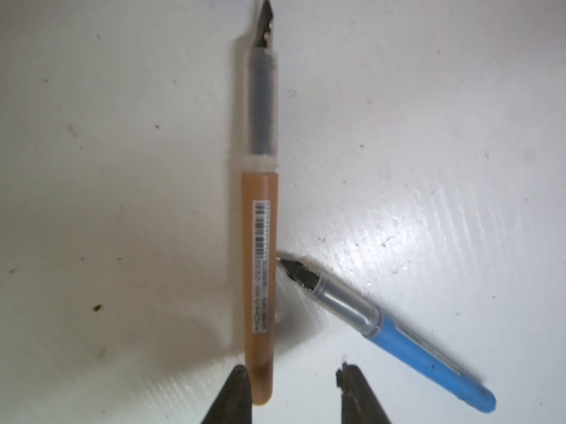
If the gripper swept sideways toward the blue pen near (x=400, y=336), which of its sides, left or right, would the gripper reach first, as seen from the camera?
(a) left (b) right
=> a
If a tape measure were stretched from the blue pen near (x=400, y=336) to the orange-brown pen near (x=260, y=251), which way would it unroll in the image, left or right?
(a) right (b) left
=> b
